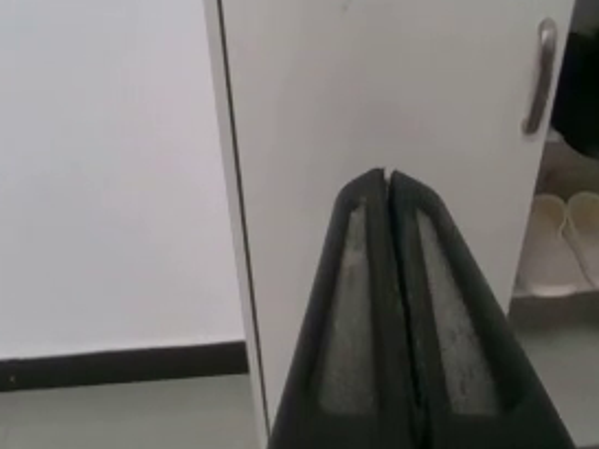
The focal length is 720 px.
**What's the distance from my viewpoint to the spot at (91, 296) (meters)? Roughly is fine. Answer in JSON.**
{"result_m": 0.93}

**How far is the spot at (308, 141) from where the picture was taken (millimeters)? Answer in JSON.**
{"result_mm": 491}

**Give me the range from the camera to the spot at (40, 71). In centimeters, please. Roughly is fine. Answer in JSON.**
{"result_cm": 73}

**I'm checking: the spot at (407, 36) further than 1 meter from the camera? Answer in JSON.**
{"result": false}

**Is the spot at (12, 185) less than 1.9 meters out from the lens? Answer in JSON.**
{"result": true}

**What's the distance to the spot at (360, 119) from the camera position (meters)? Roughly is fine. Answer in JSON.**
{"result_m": 0.48}

